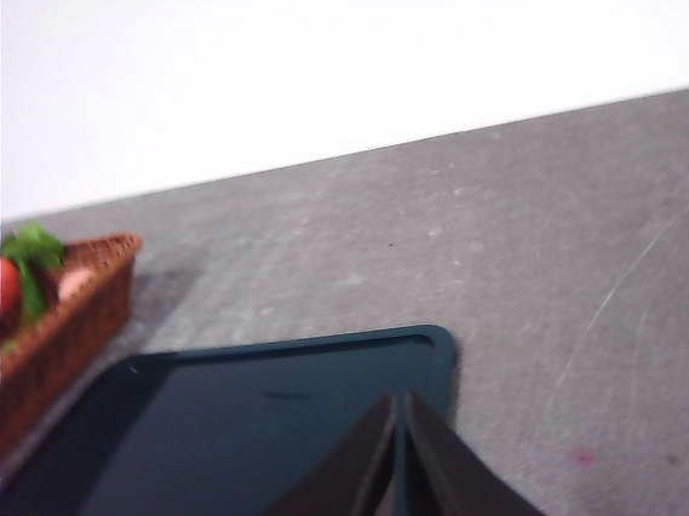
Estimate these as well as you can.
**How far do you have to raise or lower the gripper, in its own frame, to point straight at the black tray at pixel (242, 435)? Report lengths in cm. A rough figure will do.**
It's 13 cm down.

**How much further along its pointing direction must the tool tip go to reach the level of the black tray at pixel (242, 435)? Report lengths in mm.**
Around 157 mm forward.

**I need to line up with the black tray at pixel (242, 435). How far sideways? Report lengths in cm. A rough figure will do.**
Maybe 9 cm to the left.

